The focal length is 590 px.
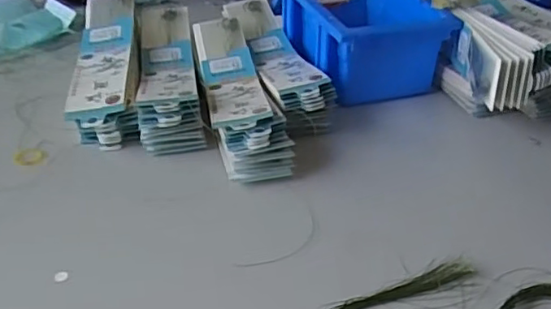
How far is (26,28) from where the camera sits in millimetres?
631

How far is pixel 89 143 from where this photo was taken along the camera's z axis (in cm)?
49.0

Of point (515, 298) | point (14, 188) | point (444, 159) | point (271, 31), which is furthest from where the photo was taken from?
point (271, 31)

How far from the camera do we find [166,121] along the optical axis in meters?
0.460

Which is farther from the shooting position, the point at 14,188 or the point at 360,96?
the point at 360,96

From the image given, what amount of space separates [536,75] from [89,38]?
395 mm

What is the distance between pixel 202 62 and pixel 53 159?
159 mm

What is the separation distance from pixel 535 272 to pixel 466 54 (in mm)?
230

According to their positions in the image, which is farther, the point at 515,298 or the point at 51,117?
the point at 51,117

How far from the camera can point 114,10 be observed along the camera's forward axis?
0.591 metres

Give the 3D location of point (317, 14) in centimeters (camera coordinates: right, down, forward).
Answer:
(3.8, -12.5, 53.4)

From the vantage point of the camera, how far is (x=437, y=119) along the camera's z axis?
1.762 ft

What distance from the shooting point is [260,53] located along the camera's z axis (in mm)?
576

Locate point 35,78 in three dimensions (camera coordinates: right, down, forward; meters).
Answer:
(-0.218, -0.069, 0.572)

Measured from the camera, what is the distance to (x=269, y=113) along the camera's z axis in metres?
0.455

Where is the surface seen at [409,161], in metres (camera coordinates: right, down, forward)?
(0.114, 0.006, 0.493)

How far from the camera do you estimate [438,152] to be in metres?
0.502

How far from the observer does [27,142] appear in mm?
490

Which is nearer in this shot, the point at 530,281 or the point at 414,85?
the point at 530,281

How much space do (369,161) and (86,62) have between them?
0.257 m

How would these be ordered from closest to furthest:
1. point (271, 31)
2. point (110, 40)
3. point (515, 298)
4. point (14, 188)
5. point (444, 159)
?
point (515, 298)
point (14, 188)
point (444, 159)
point (110, 40)
point (271, 31)

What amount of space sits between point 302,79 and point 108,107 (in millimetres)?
157

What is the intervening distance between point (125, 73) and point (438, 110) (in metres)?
0.282
